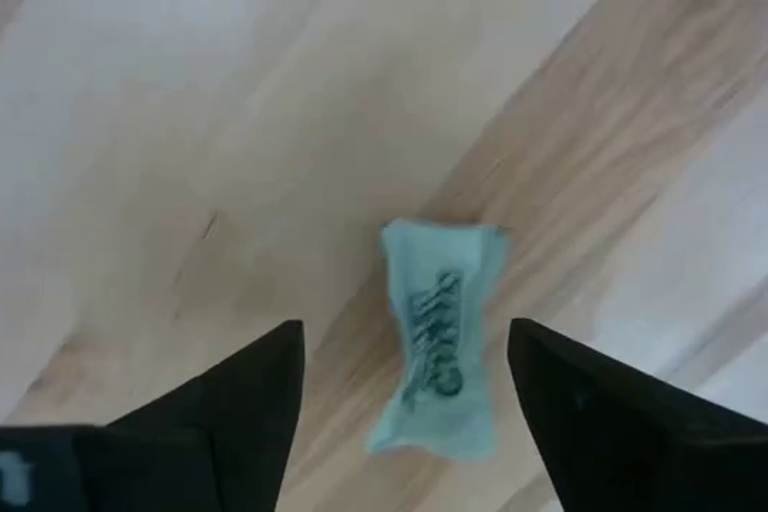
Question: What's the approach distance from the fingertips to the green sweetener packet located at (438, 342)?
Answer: About 0.5 inches, forward only.

